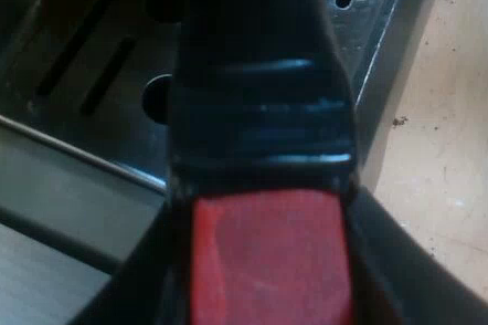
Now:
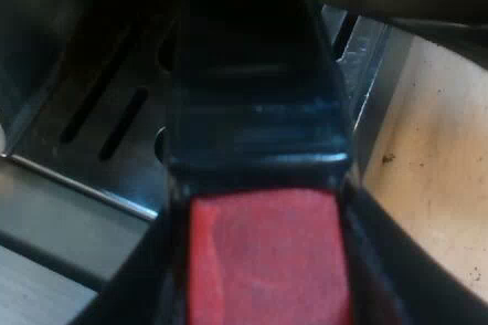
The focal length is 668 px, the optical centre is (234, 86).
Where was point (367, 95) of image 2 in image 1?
[377, 46]
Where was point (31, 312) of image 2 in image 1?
[2, 281]
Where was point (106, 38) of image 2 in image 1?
out of view
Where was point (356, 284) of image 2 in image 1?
on the gripper
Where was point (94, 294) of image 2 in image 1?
on the gripper
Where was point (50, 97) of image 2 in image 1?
[25, 47]
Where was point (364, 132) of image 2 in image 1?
[375, 85]
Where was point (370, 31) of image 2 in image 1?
out of view
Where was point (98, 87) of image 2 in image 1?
[79, 37]
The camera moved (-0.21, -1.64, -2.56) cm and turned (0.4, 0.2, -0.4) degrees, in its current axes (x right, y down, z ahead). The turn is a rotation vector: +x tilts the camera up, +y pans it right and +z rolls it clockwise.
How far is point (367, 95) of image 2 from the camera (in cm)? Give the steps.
Same point in image 1: (377, 46)
Lens distortion: small
With the camera's turn undone = (377, 46) rotated by (-0.4, -0.2, 0.4) degrees = (375, 52)
Parallax in y = 52 - 95 = -43 px
Pixels from centre = 52 - 86 = -34 px
Depth = (focal length * move down - pixels from centre * move ahead) / parallax = (668 * (-1.64) - (-34) * (-2.56)) / (-43) = (-1095.52 - 87.04) / (-43) = -1182.56 / (-43) = 27.5 cm
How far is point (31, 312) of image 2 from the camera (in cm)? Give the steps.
Same point in image 1: (2, 281)
Lens distortion: small
With the camera's turn undone = (2, 281) rotated by (-0.4, -0.2, 0.4) degrees = (-2, 285)
Parallax in x = -2 - 31 = -33 px
Pixels from centre = -2 - 234 = -236 px
Depth = (focal length * move right - pixels from centre * move ahead) / parallax = (668 * (-0.21) - (-236) * (-2.56)) / (-33) = (-140.28 - 604.16) / (-33) = -744.44 / (-33) = 22.6 cm
